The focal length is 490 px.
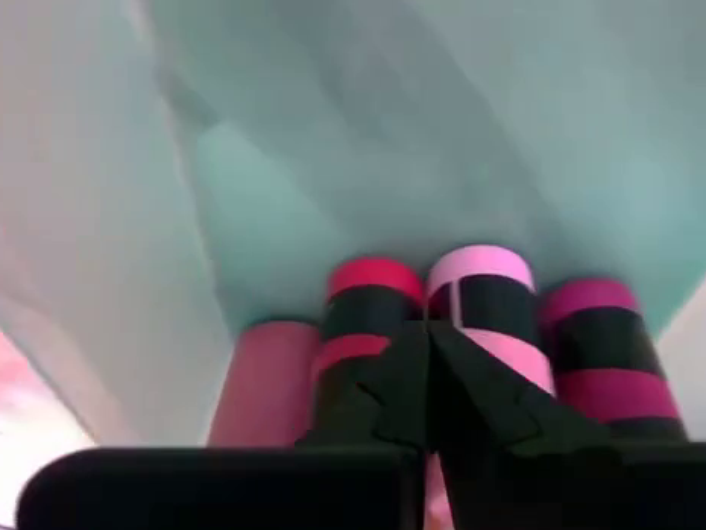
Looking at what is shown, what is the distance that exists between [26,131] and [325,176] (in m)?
0.084

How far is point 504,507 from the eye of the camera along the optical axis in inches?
2.40

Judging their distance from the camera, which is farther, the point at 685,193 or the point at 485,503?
the point at 685,193

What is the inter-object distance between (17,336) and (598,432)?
0.237 m

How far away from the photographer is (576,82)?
116mm

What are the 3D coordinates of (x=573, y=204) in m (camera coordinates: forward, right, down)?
(0.141, 0.065, -0.018)

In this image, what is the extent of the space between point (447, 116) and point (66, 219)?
0.127m

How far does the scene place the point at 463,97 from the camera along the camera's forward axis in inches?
4.83

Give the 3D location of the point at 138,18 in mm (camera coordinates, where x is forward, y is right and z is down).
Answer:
(118, -50, -57)

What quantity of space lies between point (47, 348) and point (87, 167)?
0.373 feet

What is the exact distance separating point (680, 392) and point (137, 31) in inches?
9.38

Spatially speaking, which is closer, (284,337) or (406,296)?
(406,296)

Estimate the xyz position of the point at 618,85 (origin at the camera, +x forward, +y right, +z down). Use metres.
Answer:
(0.115, 0.065, -0.044)

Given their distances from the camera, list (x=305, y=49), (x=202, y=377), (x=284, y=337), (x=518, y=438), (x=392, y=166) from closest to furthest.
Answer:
(x=518, y=438) < (x=305, y=49) < (x=392, y=166) < (x=284, y=337) < (x=202, y=377)

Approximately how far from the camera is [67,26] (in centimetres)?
12.2

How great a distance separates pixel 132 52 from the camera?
124mm

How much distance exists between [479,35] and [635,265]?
94 millimetres

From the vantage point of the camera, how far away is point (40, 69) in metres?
0.130

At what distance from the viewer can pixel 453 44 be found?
0.114 meters

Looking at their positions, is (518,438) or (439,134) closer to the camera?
(518,438)

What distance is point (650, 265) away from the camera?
155 millimetres

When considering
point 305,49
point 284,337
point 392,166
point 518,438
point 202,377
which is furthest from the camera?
point 202,377

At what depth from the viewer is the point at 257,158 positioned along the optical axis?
0.142 m
